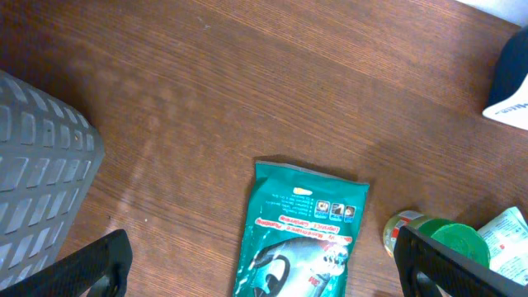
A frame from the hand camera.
If someone said the white packet located at <505, 232> is to the right of the green packet located at <307, 203> in this photo, would they be wrong? -> no
If the wrist rolled 180 degrees so the camera is upside down, would the green packet located at <307, 203> show up to the left or right of the white packet located at <505, 232>? -> right
Which half of a mirrored copy of this photo contains the green-lidded jar, left or right? -> left
